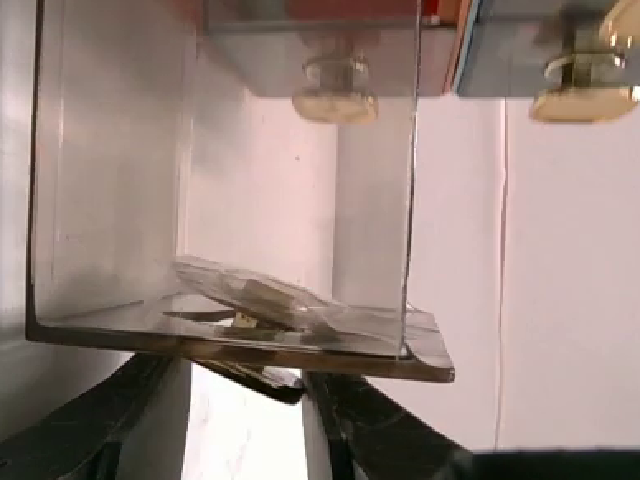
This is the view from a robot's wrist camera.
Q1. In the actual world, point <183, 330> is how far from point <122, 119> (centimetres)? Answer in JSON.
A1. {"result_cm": 5.5}

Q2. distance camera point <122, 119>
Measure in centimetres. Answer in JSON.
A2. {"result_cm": 13.9}

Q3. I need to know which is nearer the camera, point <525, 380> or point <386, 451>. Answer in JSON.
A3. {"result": "point <386, 451>"}

